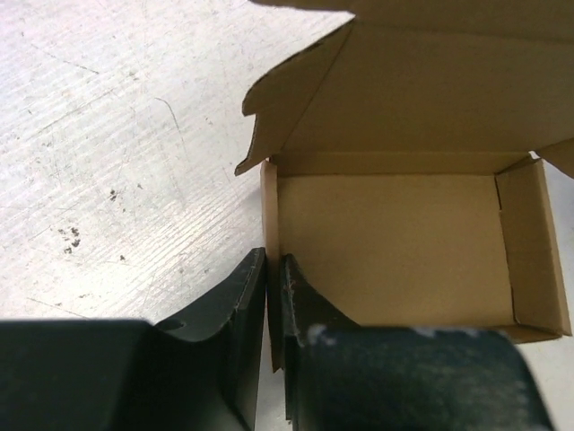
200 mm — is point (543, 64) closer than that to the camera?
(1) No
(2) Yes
2
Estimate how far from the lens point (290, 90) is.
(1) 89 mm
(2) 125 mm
1
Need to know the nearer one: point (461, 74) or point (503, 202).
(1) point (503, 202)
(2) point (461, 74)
2
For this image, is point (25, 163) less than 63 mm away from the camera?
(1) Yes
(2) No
2
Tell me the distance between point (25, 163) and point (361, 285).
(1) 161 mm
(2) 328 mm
1
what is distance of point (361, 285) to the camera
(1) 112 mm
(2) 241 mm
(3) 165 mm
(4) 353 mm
3
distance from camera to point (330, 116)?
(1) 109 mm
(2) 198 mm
1
